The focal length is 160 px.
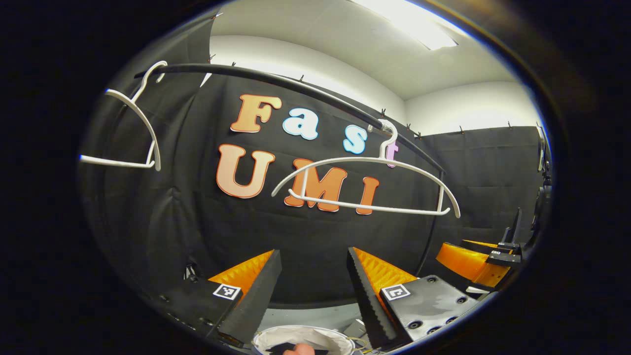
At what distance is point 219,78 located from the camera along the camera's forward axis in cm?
65.8

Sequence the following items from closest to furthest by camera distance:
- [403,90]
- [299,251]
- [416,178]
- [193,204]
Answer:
[193,204] → [299,251] → [416,178] → [403,90]

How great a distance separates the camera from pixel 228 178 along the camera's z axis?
73.3cm

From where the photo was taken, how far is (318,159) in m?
0.87

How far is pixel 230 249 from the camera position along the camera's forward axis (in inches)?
29.79

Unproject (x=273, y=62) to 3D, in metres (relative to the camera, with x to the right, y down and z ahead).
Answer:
(-0.393, -1.245, 1.056)

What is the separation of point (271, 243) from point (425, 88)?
10.213 feet

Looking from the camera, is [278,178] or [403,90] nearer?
[278,178]

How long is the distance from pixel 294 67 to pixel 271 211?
60.19 inches

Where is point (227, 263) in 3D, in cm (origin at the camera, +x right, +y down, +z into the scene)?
(-55.3, 59.5, 74.5)

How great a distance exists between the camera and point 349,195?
0.94m

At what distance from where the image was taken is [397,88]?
1.88 meters

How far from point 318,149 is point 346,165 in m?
0.20

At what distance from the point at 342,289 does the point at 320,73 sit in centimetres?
235.4

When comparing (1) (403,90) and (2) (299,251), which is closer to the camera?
(2) (299,251)

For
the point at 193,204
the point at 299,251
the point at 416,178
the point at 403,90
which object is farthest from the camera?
the point at 403,90

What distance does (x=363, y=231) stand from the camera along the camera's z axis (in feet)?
3.08

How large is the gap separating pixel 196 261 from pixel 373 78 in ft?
10.08

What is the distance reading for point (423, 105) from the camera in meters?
1.84

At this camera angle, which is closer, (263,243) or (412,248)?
(263,243)

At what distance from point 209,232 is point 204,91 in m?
0.95

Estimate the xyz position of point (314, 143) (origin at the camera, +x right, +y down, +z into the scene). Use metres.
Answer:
(-0.002, -0.230, 0.873)

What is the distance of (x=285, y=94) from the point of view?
83.6cm
